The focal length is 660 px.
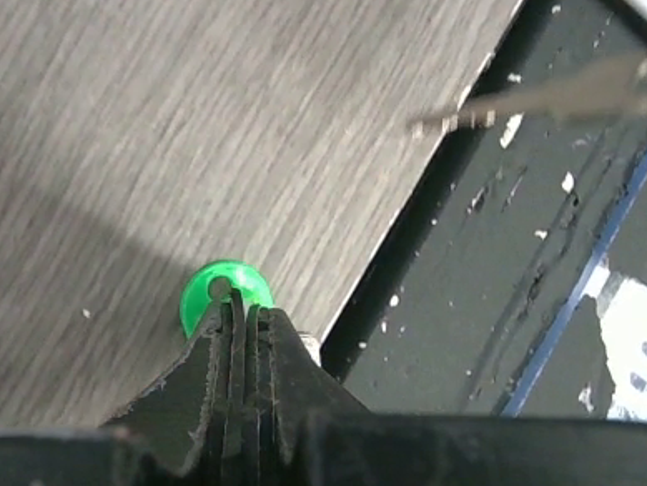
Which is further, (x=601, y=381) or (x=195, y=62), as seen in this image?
(x=601, y=381)

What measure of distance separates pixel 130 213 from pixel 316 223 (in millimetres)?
46

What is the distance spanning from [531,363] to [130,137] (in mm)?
139

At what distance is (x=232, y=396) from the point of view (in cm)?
9.0

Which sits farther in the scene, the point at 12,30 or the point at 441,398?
the point at 441,398

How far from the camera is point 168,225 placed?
0.142 meters

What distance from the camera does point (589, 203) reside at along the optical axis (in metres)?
0.205

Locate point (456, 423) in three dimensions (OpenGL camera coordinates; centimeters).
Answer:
(0.7, -1.0, -3.6)

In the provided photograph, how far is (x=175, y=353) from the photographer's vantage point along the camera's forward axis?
14.9cm

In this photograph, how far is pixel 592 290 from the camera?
0.212 metres

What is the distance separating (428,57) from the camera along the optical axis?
16.7 centimetres

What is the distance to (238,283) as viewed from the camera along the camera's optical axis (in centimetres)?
14.7

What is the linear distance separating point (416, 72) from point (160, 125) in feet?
0.221

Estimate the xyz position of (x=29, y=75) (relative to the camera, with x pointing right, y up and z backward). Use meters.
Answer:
(-0.057, 0.033, -0.122)

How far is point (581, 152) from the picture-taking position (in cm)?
19.9

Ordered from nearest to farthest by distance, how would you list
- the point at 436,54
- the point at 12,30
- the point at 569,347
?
the point at 12,30
the point at 436,54
the point at 569,347

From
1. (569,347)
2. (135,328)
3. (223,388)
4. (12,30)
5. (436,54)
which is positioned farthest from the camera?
(569,347)

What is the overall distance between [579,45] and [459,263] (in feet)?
0.233

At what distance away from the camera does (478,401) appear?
0.199 meters

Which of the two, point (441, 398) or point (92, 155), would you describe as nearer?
point (92, 155)

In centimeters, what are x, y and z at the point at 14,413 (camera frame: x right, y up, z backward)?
(-6.6, -3.6, -13.3)
